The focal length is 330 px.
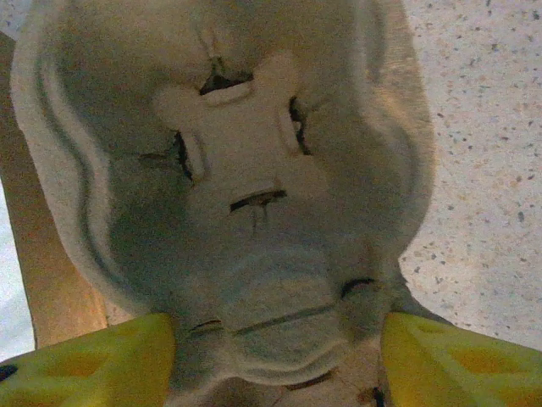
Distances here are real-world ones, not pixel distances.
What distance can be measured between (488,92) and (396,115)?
0.118 meters

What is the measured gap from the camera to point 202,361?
92 millimetres

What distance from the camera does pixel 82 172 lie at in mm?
86

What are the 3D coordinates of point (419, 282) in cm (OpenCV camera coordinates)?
(7.6, 3.9, 17.1)

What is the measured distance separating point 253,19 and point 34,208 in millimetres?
102

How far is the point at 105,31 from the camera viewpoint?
0.089m

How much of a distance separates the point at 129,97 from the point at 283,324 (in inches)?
3.20

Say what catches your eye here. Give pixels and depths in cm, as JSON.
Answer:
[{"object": "pulp cup tray", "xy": [237, 170], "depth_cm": 11.8}]

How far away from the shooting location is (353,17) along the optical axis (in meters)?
0.088

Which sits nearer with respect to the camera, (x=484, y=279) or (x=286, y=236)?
(x=286, y=236)

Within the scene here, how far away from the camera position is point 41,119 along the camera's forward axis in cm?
8.3

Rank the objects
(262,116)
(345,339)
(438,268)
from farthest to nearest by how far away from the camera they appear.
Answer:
(438,268) → (262,116) → (345,339)

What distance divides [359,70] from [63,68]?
7.9 cm

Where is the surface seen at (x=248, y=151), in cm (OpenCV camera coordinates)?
(-0.8, -2.0, 11.8)

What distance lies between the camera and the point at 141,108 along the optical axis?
0.106 m

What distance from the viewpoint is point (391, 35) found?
0.293ft

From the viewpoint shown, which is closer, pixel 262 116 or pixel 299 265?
pixel 299 265

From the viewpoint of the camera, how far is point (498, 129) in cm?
17.2
